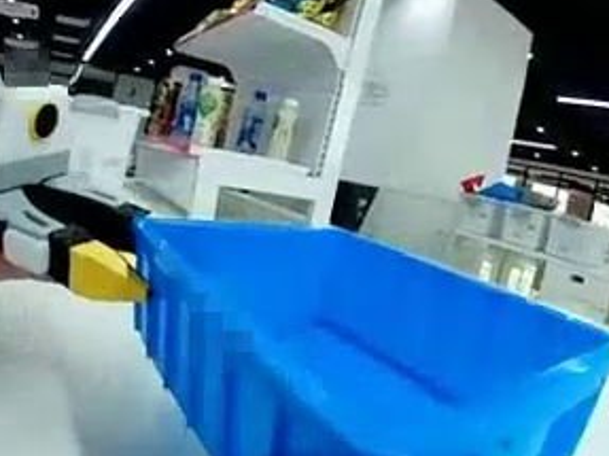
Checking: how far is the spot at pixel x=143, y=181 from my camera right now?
1.440 m
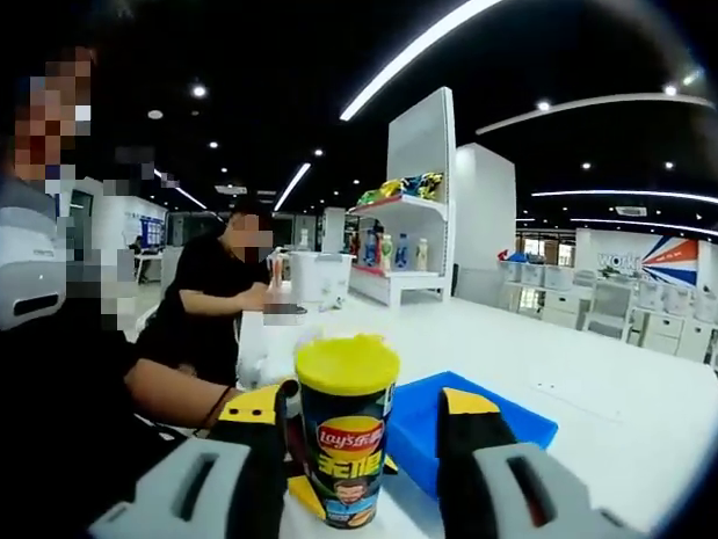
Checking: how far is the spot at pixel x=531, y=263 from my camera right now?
2.197 m
